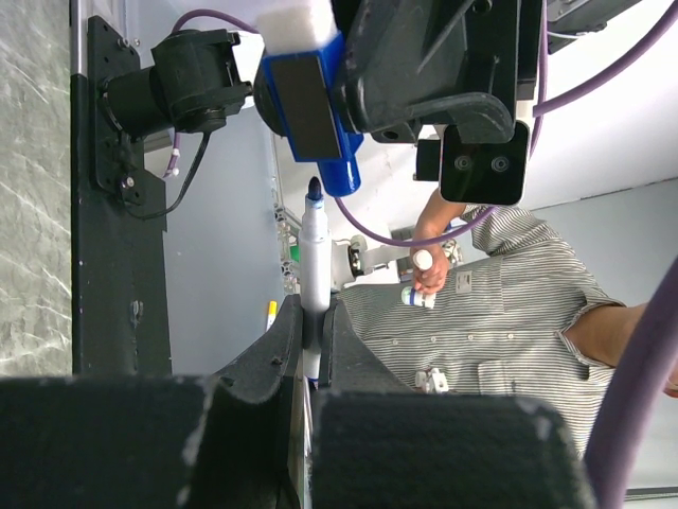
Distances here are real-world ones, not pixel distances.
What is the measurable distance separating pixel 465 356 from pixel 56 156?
91.5 centimetres

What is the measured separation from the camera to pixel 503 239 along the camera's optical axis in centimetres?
105.7

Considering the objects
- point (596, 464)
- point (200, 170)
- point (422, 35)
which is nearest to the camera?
point (596, 464)

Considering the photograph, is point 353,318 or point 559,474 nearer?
point 559,474

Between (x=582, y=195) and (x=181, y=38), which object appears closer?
(x=181, y=38)

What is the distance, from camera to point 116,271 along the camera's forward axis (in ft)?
1.31

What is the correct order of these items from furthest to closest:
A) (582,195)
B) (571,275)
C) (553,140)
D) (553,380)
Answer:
(582,195)
(553,140)
(571,275)
(553,380)

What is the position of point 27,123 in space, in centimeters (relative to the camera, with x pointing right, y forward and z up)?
(-25.8, 34.0, 11.1)

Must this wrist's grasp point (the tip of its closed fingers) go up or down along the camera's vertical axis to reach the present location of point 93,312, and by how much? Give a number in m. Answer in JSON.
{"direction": "down", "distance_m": 0.031}

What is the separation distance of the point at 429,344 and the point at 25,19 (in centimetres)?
93.8

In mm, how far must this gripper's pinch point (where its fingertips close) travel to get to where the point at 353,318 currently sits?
959

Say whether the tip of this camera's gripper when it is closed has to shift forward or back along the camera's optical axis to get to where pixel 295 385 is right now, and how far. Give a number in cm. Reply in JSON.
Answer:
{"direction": "back", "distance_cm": 7.3}

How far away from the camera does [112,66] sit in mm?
446

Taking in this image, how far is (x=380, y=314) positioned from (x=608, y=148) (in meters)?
1.56

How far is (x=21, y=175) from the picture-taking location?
32.6 centimetres

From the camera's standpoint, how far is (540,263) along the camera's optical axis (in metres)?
1.04

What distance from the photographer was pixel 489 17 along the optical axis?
0.13 metres

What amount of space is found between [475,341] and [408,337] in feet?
0.53

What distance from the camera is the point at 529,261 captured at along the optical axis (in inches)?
41.23

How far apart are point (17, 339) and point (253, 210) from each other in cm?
51.0

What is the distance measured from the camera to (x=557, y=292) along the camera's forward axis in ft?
3.33

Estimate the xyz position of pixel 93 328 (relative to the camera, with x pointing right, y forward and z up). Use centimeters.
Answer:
(-21.4, 36.2, -6.2)

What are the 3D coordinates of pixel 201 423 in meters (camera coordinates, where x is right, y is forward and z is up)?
(-0.012, 0.036, -0.014)

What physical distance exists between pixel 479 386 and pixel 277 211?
625mm

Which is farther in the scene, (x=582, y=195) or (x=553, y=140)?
(x=582, y=195)

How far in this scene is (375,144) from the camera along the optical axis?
4.859 feet

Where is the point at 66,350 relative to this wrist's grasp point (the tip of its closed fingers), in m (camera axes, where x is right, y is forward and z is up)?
(-0.214, 0.184, -0.058)
